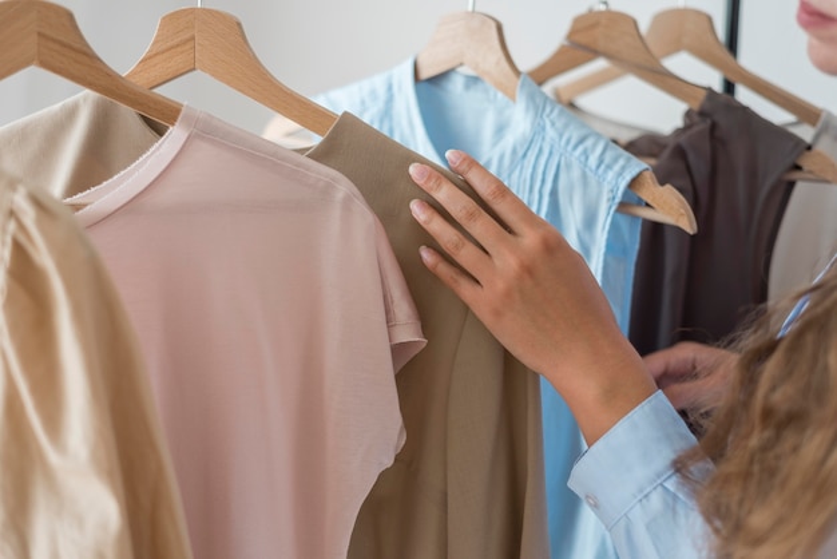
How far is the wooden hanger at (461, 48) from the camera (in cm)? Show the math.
Edge pixels: (419, 52), (520, 74)
Real span ≈ 9.1 cm
Apparent span = sqrt((520 - 419)^2 + (74 - 52)^2) = 103 px
Focal length ≈ 970 px
Distance from the camera = focal length * real span / apparent span = 970 * 9.1 / 103 = 85.7 cm
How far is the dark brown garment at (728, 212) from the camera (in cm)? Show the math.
Edge pixels: (710, 89), (710, 342)
Real span ≈ 25.6 cm
Apparent span = 342 - 89 = 253 px
Distance from the camera = focal length * real span / apparent span = 970 * 25.6 / 253 = 98.2 cm
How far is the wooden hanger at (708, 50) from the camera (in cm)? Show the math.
Edge pixels: (555, 88), (821, 111)
Real span ≈ 28.7 cm
Apparent span = sqrt((821 - 555)^2 + (111 - 88)^2) = 267 px
Distance from the camera = focal length * real span / apparent span = 970 * 28.7 / 267 = 104.3 cm
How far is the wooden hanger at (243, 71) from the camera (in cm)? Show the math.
Edge pixels: (137, 62), (338, 118)
Real span ≈ 14.2 cm
Apparent span = sqrt((338 - 137)^2 + (118 - 62)^2) = 209 px
Distance from the camera = focal length * real span / apparent span = 970 * 14.2 / 209 = 65.9 cm
